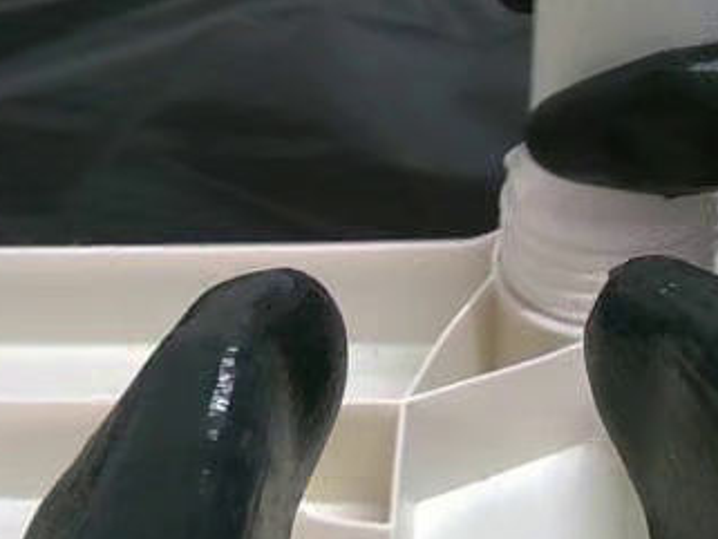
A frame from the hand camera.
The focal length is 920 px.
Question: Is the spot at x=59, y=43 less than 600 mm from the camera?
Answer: Yes.

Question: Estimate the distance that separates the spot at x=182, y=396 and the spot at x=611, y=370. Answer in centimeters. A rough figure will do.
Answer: 5 cm.

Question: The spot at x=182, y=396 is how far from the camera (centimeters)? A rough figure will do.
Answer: 7 cm.

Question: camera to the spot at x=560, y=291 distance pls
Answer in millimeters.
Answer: 194 mm.

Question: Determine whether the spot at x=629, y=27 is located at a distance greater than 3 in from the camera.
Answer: Yes.

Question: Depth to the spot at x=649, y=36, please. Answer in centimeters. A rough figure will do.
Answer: 17 cm.

